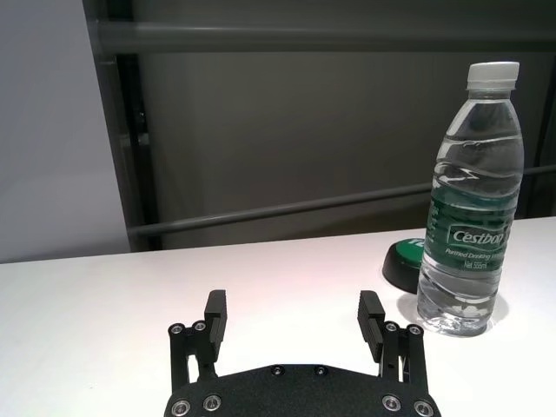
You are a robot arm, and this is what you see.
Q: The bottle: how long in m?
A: 0.222
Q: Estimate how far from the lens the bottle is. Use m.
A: 0.251
